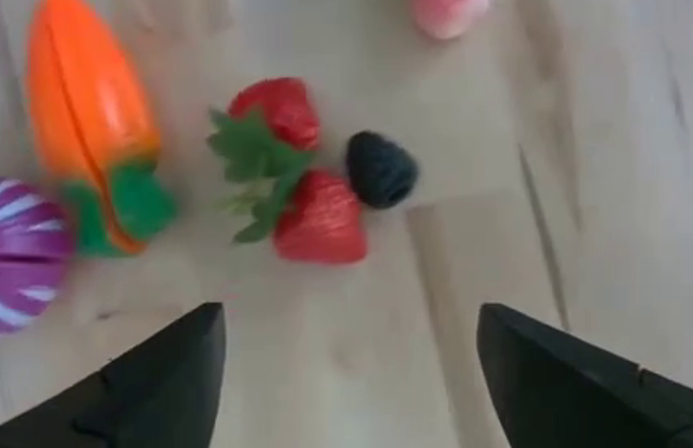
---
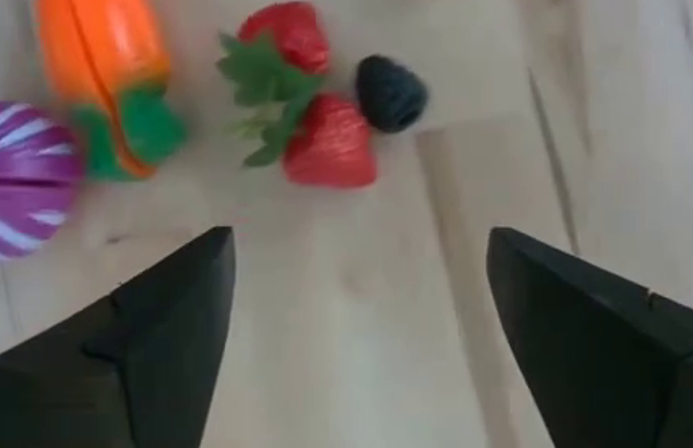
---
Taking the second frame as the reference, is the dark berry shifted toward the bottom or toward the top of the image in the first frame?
Toward the bottom.

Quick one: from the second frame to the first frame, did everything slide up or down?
Down.

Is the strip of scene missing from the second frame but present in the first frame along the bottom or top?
Top.

